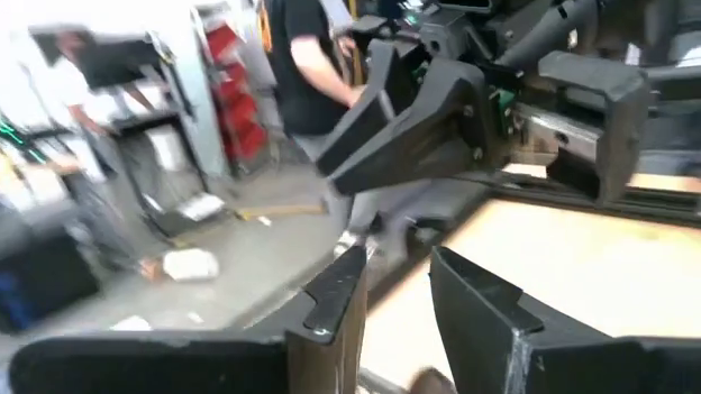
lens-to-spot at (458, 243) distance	56 centimetres
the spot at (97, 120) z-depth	269 centimetres
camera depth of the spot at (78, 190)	255 centimetres
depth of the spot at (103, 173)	285 centimetres
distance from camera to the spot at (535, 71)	17 centimetres
